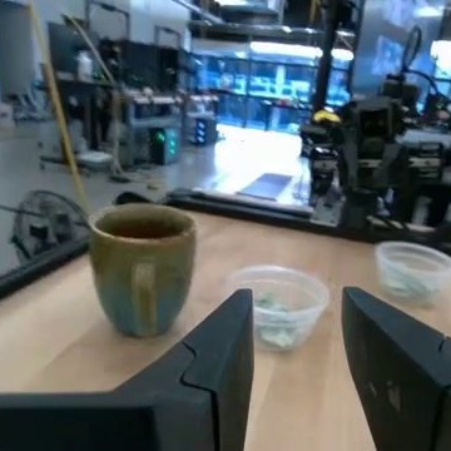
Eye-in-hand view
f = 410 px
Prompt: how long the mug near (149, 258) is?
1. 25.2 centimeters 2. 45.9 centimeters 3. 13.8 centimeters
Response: 3

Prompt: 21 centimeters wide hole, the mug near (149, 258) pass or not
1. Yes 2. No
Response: 1

